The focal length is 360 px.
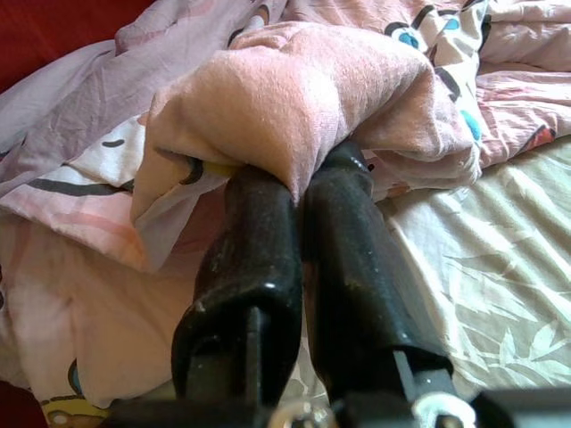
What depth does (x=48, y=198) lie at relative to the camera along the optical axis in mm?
286

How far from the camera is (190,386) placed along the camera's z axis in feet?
0.23

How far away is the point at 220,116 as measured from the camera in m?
0.07

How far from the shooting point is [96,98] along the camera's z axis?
33.8 centimetres

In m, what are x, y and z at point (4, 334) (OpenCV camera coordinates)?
(-0.232, 0.103, 0.295)

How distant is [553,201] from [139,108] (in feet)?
1.36

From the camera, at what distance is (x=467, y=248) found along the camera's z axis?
0.33 metres

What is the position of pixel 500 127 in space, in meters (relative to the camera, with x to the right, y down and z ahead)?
(0.223, -0.086, 0.358)

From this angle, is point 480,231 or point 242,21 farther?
point 242,21

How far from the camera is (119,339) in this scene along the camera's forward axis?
0.28 m

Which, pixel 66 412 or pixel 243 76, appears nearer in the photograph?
pixel 243 76

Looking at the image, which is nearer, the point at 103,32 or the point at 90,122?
the point at 90,122

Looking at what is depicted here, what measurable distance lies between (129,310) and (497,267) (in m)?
0.32

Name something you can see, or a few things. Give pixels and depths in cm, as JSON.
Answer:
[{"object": "pink cartoon-print blanket", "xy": [293, 98], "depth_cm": 6.9}]

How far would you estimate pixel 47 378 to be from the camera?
283mm

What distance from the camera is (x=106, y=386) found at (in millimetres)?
284

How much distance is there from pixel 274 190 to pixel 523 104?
0.41m

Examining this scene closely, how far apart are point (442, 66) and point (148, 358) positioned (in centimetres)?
37.7
